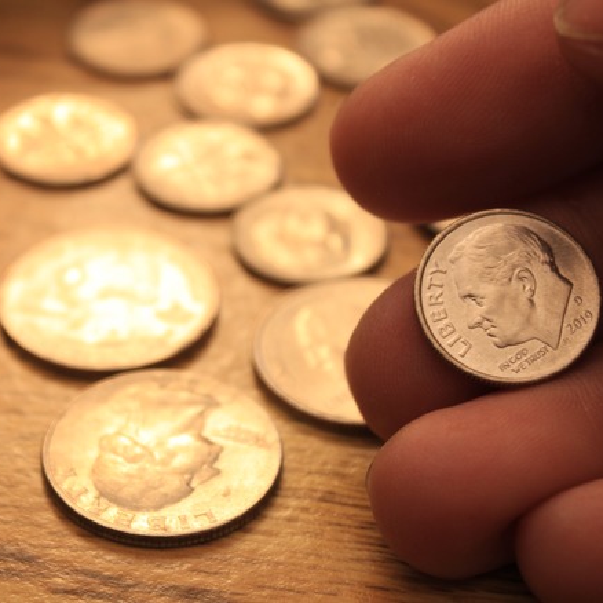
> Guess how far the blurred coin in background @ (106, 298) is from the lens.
Maybe 19.7cm.
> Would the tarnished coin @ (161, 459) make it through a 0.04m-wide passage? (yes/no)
yes
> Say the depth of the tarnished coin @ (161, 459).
The camera is 17.5cm from the tarnished coin @ (161, 459).
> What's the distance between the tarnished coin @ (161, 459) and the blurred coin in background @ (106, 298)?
Around 2.8cm, point to point.
